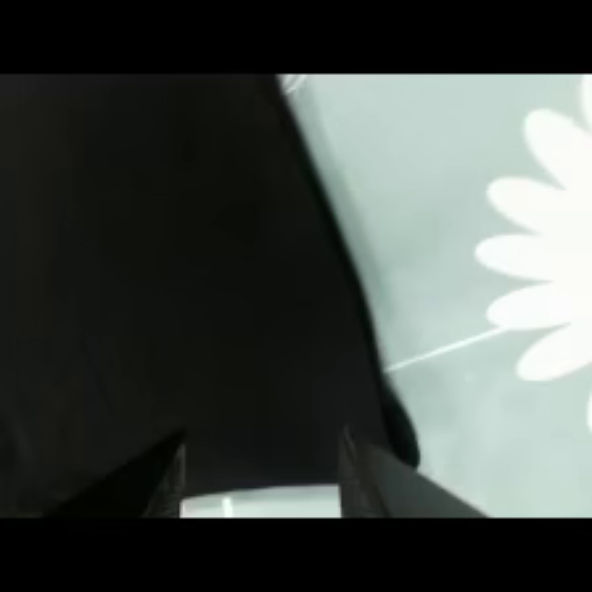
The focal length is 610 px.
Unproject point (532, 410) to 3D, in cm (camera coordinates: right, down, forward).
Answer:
(9.7, 2.9, 21.3)

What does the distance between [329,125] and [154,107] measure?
7.7 centimetres

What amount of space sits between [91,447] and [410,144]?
0.227 meters

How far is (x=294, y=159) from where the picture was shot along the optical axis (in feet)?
0.768

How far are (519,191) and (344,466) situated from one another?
4.05 inches

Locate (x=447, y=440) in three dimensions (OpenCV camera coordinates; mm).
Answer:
(75, 44, 238)

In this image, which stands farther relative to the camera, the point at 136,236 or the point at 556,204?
the point at 136,236

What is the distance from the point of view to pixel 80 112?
27.3 cm

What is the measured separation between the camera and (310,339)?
25.1 centimetres

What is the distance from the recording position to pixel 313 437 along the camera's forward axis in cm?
26.4

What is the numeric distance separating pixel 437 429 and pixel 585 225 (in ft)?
0.310

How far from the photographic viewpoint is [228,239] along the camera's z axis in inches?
10.03

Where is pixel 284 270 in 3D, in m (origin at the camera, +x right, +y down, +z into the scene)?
(0.011, -0.024, 0.247)

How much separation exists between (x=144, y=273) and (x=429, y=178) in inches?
5.37

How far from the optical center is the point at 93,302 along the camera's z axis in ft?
1.006

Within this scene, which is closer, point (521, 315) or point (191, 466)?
point (521, 315)

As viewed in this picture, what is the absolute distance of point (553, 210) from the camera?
7.40 inches

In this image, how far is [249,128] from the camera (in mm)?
237

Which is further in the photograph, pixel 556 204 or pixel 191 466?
pixel 191 466

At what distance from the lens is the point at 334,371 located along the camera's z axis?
0.249m

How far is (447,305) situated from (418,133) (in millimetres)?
61
